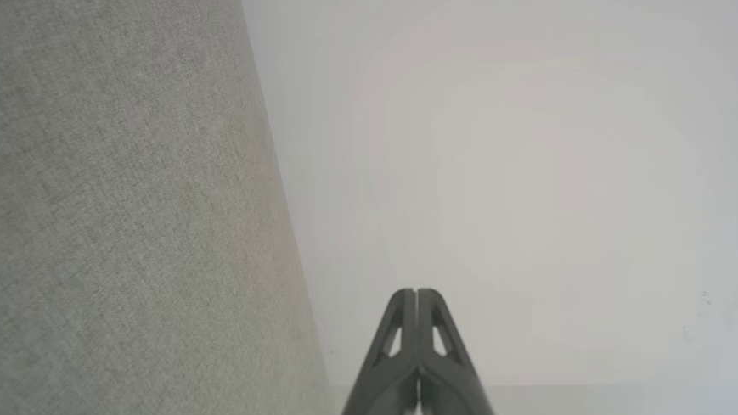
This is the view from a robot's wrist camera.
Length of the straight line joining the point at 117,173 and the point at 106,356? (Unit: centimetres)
7.5 cm
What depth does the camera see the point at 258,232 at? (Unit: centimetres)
32.5 cm
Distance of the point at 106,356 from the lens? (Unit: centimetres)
17.6 cm
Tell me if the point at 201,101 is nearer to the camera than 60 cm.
yep
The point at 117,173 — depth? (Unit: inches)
7.4 in
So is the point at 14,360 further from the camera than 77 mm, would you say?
yep
